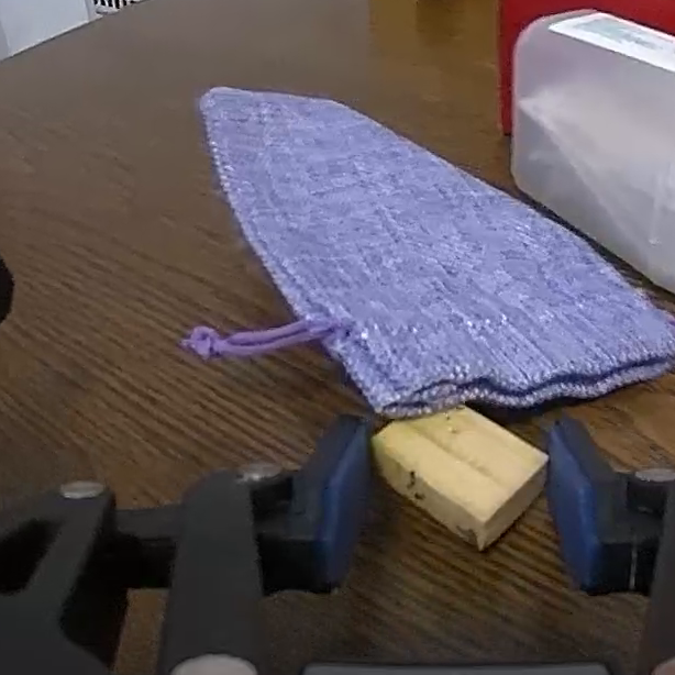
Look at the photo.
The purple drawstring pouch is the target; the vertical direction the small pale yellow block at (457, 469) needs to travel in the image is up.
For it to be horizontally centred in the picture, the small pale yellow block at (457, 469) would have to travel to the left.
